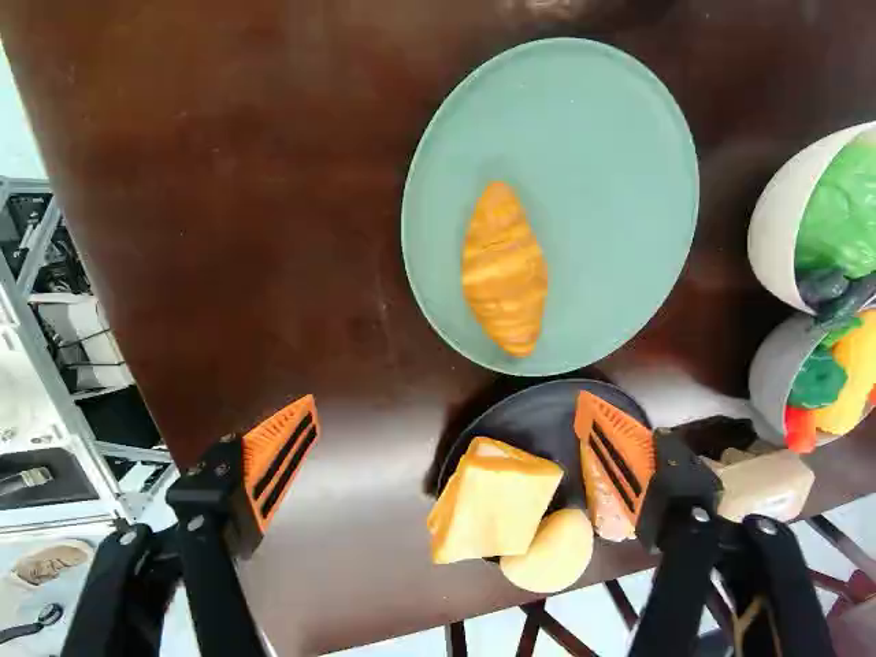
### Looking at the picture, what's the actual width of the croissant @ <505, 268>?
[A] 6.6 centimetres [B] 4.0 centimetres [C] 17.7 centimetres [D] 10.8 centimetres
A

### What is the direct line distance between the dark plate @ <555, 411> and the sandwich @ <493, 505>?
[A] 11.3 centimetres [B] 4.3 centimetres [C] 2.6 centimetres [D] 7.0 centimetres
A

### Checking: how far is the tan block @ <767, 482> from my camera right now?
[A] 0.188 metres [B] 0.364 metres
B

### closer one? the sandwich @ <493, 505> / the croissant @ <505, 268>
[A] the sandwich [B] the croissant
B

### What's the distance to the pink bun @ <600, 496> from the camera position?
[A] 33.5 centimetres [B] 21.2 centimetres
A

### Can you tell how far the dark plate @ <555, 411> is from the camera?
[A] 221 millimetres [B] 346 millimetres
B

